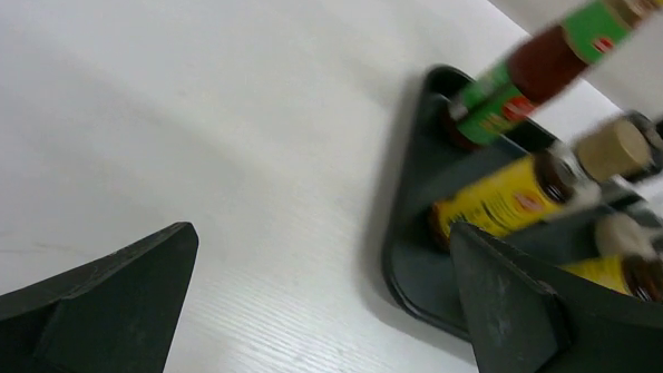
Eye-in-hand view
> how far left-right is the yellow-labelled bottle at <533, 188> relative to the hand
Right by 4.9 inches
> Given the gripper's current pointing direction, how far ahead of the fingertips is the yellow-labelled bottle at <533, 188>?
3.2 inches
